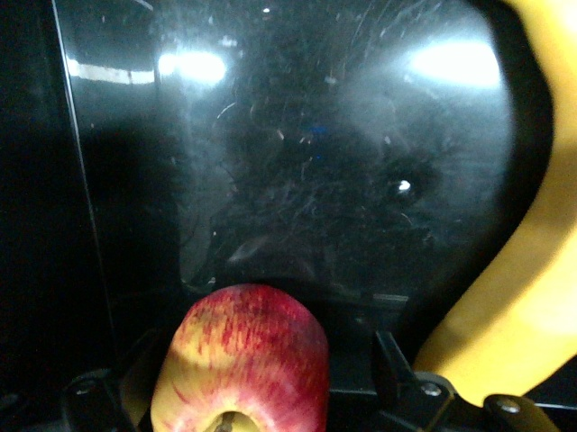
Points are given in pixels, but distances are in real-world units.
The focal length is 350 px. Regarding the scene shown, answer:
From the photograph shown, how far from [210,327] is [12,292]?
82 mm

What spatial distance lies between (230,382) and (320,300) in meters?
0.069

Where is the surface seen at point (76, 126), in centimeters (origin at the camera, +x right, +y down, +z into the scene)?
(-10.0, -4.4, 16.1)

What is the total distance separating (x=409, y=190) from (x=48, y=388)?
18.4 centimetres

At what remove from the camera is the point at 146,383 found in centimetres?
13.0

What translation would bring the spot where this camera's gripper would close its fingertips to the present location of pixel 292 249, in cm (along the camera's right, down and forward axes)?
(1.1, -4.8, 0.3)

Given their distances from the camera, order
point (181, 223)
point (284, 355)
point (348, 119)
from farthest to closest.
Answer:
point (181, 223), point (348, 119), point (284, 355)

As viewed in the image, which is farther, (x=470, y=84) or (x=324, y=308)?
(x=324, y=308)

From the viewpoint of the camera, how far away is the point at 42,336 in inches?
5.97

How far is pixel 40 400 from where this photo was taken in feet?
0.344

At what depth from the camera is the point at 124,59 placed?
15.1 centimetres

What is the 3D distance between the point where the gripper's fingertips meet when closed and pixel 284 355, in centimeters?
4.5

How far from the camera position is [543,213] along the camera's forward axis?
0.429 feet

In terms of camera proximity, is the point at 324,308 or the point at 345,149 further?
the point at 324,308

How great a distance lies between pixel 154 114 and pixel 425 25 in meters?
0.118

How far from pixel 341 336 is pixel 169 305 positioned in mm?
91

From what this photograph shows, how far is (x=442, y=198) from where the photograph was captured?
152mm

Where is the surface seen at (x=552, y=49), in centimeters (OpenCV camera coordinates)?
(8.7, -5.7, 11.6)

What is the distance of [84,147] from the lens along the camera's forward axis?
0.164m

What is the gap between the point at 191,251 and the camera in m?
0.173

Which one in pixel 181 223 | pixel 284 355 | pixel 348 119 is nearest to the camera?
pixel 284 355

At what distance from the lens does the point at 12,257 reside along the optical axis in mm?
137

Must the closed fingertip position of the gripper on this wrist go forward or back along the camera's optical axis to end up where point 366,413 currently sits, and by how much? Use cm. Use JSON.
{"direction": "forward", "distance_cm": 1.9}

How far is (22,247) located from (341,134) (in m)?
0.140

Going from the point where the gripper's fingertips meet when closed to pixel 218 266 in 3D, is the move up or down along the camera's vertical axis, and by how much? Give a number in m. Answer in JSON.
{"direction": "up", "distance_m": 0.039}

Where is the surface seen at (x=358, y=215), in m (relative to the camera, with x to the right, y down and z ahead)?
(0.030, -0.002, 0.158)

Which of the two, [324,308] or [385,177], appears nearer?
[385,177]
